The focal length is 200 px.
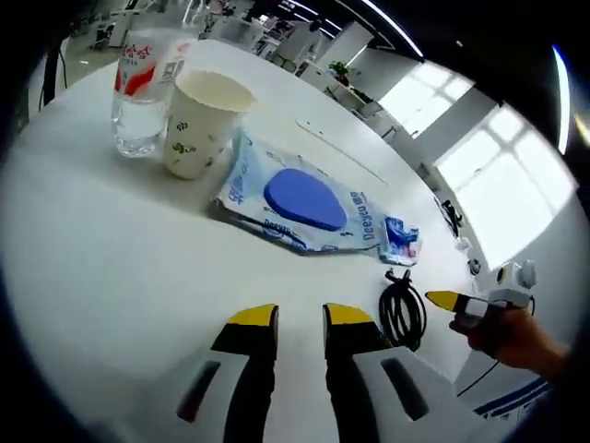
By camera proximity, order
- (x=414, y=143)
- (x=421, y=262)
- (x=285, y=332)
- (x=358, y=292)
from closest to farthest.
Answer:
1. (x=285, y=332)
2. (x=358, y=292)
3. (x=421, y=262)
4. (x=414, y=143)

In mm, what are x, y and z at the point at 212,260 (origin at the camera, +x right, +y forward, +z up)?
(-65, 130, -30)

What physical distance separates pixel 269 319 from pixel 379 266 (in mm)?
203

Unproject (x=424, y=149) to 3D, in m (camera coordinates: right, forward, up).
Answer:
(1.939, 2.473, 1.089)

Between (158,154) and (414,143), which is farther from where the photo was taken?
(414,143)

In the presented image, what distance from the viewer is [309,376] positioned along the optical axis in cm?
11.5

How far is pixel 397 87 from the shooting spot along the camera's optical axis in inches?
129.86

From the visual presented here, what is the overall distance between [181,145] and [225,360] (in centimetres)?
13.7

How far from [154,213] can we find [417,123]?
12.837 ft

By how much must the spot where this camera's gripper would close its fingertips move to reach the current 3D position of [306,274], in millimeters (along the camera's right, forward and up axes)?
(8, 50, 0)

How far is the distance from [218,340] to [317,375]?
0.095 meters

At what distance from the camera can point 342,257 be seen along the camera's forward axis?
0.216m

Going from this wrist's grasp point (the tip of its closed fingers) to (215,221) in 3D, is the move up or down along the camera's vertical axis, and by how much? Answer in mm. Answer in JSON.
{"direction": "up", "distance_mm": 48}

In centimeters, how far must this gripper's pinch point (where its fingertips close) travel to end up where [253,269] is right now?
4.3

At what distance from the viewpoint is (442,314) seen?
1.045 ft

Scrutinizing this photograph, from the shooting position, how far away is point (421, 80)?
272.7cm

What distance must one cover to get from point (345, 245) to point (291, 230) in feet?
0.221

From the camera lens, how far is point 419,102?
2766 mm

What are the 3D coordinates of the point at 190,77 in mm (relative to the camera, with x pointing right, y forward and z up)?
(-86, 103, 110)

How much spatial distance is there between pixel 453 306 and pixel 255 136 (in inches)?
14.03

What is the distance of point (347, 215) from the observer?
0.252 meters

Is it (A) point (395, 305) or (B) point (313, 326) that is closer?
(B) point (313, 326)

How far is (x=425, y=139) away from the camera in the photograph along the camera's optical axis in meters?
2.491

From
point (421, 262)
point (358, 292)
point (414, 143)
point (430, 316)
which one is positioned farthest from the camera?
point (414, 143)

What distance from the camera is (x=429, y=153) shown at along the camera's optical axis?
238.9 centimetres

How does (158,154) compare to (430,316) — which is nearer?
(158,154)

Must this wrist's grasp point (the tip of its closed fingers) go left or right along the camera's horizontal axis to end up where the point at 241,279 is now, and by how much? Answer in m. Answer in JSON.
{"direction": "left", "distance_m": 0.042}
